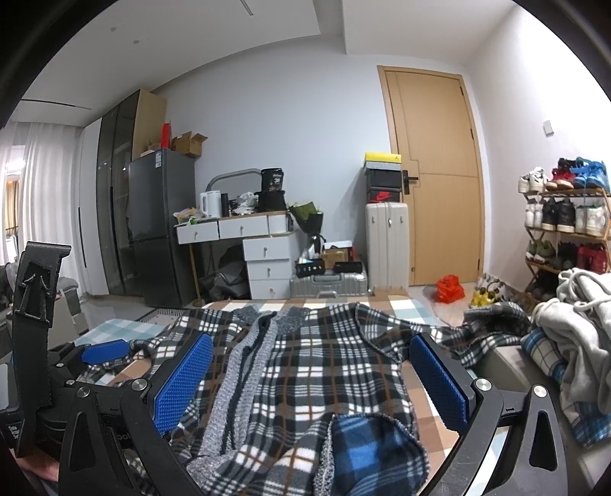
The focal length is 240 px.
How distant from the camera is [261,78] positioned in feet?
5.46

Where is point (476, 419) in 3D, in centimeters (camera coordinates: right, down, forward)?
(5.2, 4.9, 4.7)

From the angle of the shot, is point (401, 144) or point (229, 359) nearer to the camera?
point (229, 359)

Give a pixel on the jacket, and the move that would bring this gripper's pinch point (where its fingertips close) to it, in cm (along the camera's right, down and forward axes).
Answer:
(325, 366), offset (2.2, 13.2, 22.7)

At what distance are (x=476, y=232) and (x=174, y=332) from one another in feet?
7.49

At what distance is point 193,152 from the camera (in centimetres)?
175.7

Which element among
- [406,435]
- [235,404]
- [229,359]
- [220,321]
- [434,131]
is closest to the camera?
[406,435]

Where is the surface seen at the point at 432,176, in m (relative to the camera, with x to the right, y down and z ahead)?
(1.036, -0.746, 1.708)

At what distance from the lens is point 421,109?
5.183ft

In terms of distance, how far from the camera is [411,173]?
1729 mm

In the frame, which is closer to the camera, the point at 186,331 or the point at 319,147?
the point at 186,331

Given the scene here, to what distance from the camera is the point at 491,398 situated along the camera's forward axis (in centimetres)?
5.3

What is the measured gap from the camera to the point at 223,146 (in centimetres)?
184.7

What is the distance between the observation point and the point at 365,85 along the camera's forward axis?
1.59m

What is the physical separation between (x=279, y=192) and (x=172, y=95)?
193.0 cm

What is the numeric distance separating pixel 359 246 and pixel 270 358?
162.7cm

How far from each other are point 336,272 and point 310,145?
1.13 meters

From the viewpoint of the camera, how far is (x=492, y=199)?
158.6 centimetres
